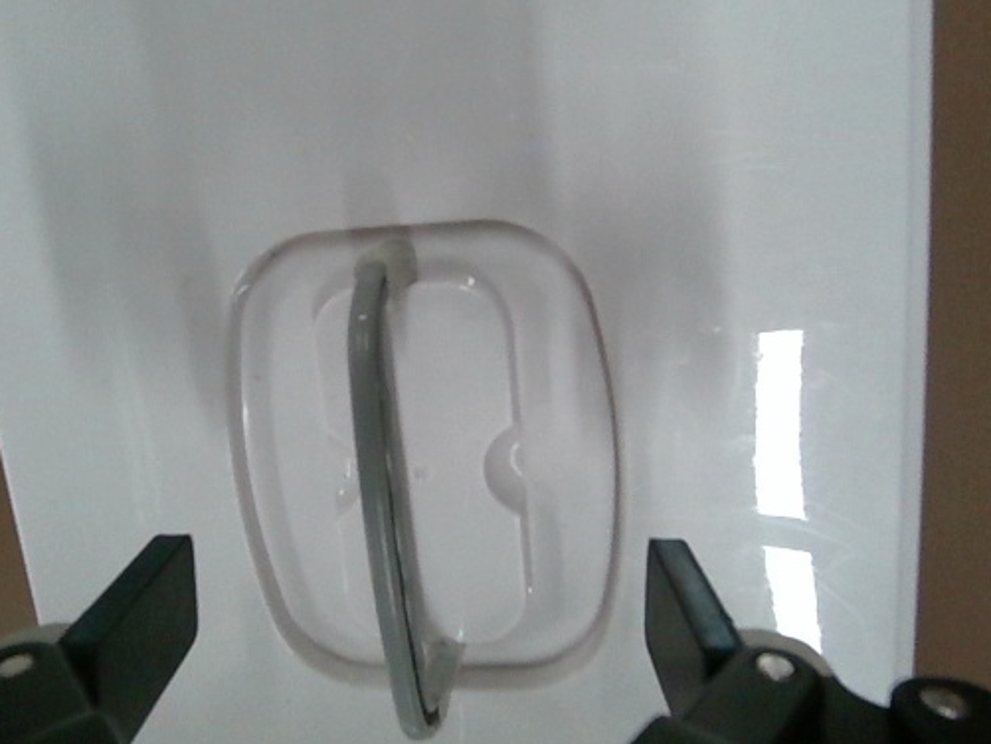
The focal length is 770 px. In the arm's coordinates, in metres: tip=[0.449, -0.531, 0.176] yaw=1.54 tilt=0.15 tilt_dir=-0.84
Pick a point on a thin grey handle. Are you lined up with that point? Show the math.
Thin grey handle: pixel (420, 661)
Spot straight below the gripper: (420, 579)
Gap right in the image ≈ -0.001 m
Gap up in the image ≈ -0.022 m
Image right, in the arm's axes = (cos(yaw), sin(yaw)) = (cos(1.54), sin(1.54)) = (0.031, 1.000)
Image up, in the arm's axes = (-sin(yaw), cos(yaw)) = (-1.000, 0.031)
Move = gap right × image right + gap up × image up = -0.001 × (0.031, 1.000) + (-0.022) × (-1.000, 0.031) = (0.022, -0.002) m
Goal = tip + move = (0.449, -0.531) + (0.022, -0.002) = (0.471, -0.533) m
Length of the move = √(0.022² + (-0.002)²) = 0.022 m
Lined up (within 0.02 m)? 0.022 ≥ 0.02, so no
